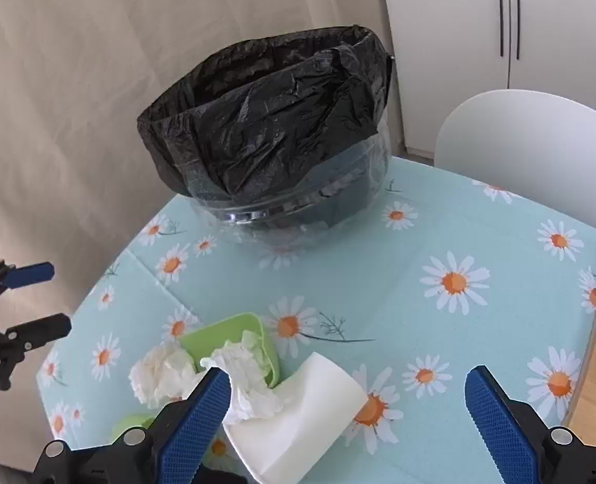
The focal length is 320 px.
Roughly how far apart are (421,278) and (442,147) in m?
0.268

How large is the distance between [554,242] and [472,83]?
1118mm

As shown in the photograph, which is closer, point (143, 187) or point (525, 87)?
point (143, 187)

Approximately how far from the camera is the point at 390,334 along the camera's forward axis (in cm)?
25.1

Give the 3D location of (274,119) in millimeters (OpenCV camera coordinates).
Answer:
(-17, -81, 202)

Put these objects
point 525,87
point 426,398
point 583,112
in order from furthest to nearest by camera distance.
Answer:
point 525,87 → point 583,112 → point 426,398

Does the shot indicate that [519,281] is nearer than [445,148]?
Yes

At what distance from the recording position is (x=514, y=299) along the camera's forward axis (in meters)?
0.230

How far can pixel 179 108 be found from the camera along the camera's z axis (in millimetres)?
342

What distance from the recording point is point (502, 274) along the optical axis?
24.9 cm

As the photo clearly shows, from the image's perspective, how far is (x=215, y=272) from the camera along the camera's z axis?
36.6 centimetres

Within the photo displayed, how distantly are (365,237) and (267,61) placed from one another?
26.7cm

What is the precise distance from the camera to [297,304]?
0.983ft

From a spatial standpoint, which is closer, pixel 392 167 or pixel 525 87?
pixel 392 167

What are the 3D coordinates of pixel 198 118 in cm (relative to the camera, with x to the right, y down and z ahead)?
(-7.0, -8.6, 20.3)

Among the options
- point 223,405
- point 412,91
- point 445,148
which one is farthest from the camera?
point 412,91

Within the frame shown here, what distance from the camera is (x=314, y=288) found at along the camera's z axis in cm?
30.6

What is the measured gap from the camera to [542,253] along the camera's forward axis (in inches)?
9.73

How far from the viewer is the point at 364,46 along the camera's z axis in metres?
0.215

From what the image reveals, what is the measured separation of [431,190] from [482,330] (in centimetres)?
18.1

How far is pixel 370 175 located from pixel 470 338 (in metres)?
0.170

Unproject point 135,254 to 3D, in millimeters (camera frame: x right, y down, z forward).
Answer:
(-253, 12, 451)

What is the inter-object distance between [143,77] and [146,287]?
18.58 inches
